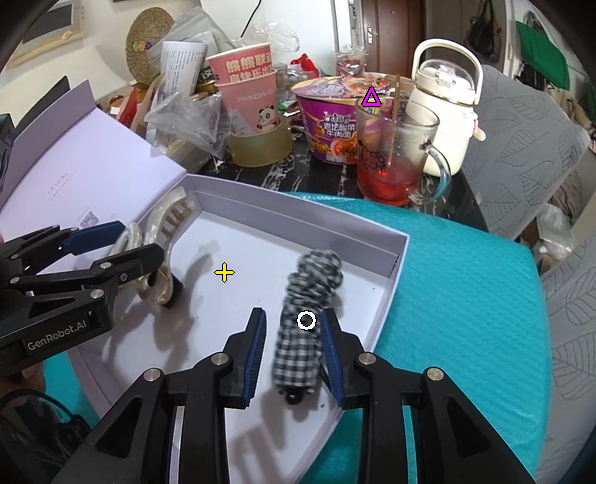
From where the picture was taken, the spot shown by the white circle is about 5.6 in away.
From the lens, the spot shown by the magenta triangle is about 8.1 in away.
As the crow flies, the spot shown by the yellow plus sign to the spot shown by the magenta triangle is 9.7 in.
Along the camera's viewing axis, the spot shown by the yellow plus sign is 8.0 in out.
